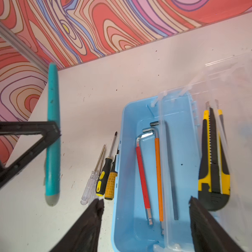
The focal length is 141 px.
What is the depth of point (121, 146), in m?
0.295
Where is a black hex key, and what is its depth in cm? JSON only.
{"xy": [171, 174], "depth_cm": 29.9}
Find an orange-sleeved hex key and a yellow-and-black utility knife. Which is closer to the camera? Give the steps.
Orange-sleeved hex key: pixel (159, 174), depth ~ 30.2 cm
Yellow-and-black utility knife: pixel (214, 157), depth ~ 20.1 cm
Compare the depths: 20.1 < 30.2
Answer: yellow-and-black utility knife
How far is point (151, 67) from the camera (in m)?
0.471
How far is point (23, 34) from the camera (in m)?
0.630
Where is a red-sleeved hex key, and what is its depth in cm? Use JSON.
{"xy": [143, 174], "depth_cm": 31.5}
